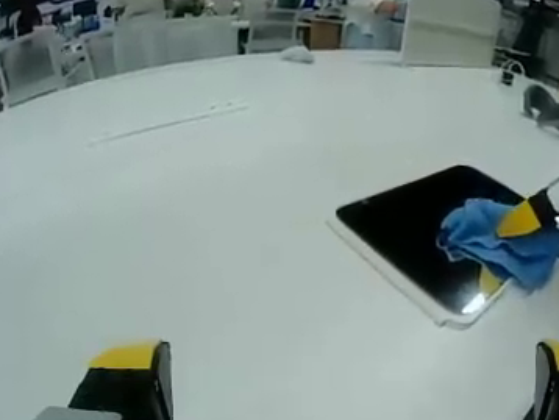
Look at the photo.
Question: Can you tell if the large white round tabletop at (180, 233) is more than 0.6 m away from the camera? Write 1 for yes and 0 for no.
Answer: 0

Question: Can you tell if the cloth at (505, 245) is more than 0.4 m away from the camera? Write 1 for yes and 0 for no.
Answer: 0

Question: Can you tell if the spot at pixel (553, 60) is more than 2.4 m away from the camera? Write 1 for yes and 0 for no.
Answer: 1

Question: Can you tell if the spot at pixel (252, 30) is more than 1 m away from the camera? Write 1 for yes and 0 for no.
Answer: 1

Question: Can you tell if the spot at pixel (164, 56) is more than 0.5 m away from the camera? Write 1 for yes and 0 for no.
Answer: 1

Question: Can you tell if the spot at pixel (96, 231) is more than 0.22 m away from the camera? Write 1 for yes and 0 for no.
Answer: 1

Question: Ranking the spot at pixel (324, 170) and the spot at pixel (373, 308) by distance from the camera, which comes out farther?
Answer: The spot at pixel (324, 170), by depth.

